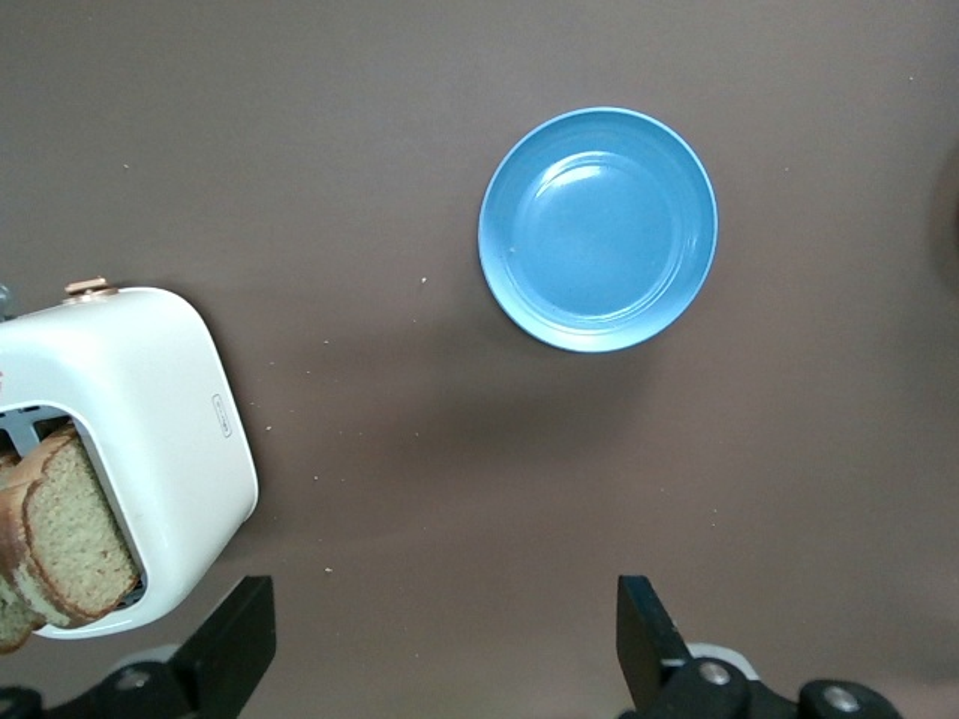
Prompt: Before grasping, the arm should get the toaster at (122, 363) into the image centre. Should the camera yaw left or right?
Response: left

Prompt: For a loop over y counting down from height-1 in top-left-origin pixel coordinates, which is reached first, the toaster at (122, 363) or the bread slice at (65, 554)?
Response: the bread slice

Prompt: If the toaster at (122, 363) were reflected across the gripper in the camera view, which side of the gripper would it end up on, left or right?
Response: right

